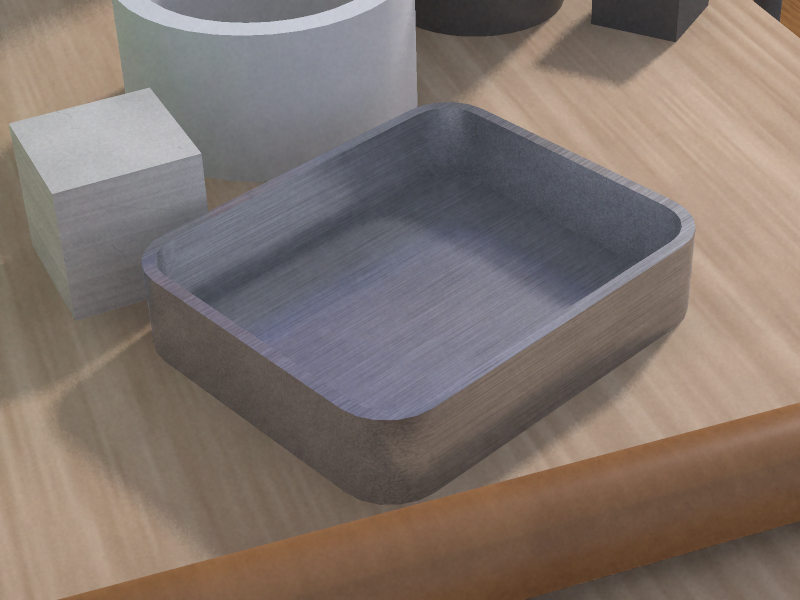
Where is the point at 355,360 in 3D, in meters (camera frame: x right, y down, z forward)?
(-0.011, 0.015, 0.406)

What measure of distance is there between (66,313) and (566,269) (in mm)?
133

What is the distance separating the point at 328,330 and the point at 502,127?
81 millimetres

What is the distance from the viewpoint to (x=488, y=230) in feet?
1.478

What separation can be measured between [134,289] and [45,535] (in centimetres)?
8.7

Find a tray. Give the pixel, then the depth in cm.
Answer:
(418, 295), 42.7 cm

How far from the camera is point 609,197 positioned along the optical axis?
432 mm

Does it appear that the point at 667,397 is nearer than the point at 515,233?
Yes

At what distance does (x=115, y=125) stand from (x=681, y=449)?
0.178m

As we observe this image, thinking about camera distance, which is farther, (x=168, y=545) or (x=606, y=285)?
(x=606, y=285)

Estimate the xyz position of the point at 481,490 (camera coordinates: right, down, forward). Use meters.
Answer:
(0.017, 0.039, 0.337)

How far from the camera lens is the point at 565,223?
17.72 inches

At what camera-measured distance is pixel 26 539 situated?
363 millimetres

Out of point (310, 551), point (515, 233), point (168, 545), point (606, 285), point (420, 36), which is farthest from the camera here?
point (420, 36)

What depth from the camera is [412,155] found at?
0.465 m

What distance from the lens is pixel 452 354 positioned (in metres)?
0.407

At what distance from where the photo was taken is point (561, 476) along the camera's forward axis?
337 mm

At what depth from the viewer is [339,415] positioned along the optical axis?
358mm
